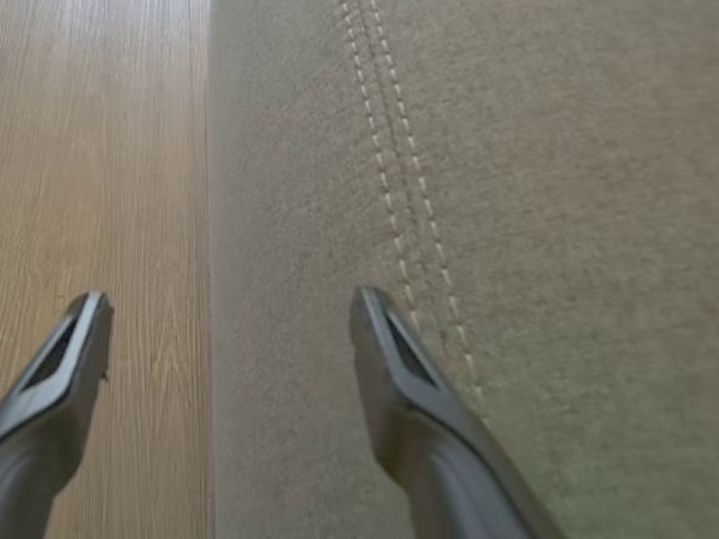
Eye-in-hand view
- Give the depth of point x=177, y=258 relative to the camera.
- 0.501 m
- which one closer to camera, point x=688, y=406 or point x=423, y=131?
- point x=688, y=406
- How far does point x=177, y=258 sit from point x=192, y=22?
- 0.337 m
- Please compare point x=192, y=22 and point x=176, y=265 and say which is nearer to the camera.
- point x=176, y=265
- Could you work out the distance between point x=284, y=290 and point x=688, y=406?
- 0.102 m
